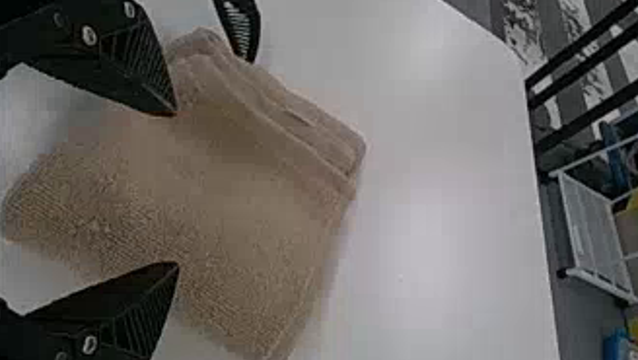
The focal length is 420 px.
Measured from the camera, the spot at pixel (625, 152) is 2.3 m away.
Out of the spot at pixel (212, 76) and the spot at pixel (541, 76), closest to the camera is the spot at pixel (212, 76).
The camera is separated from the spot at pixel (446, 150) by 0.5 m.
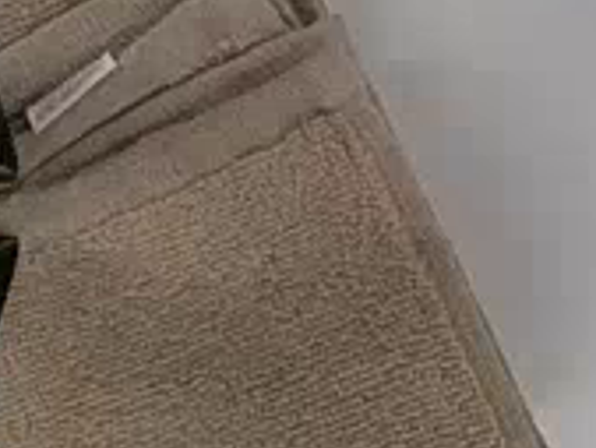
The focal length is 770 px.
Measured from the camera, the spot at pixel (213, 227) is 0.2 m away.
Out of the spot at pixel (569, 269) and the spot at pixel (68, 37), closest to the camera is the spot at pixel (68, 37).
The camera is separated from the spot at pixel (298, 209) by 0.2 m.
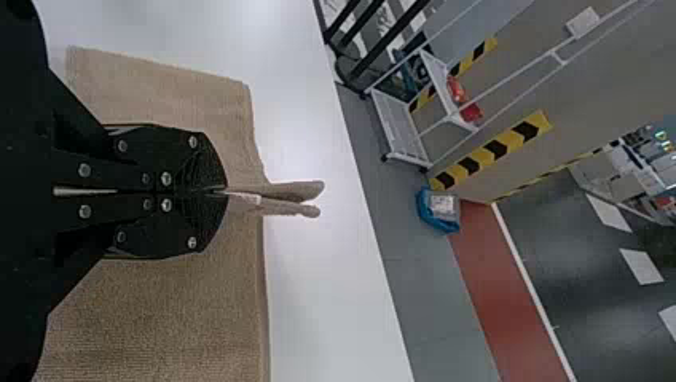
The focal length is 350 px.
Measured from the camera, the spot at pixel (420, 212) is 2.1 m away.
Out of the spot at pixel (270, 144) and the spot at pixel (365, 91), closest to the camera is the spot at pixel (270, 144).
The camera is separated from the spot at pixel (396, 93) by 2.7 m.
